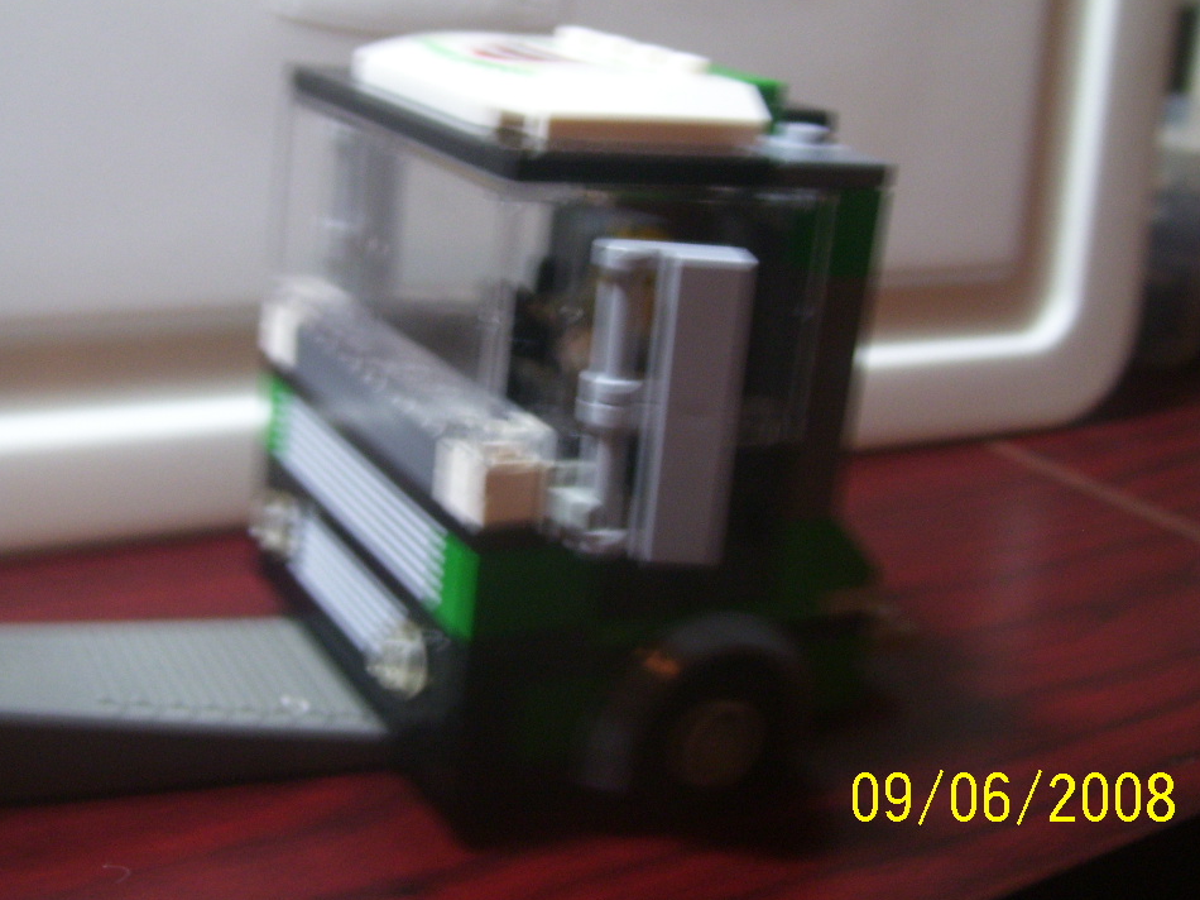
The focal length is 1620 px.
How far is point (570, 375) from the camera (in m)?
0.166
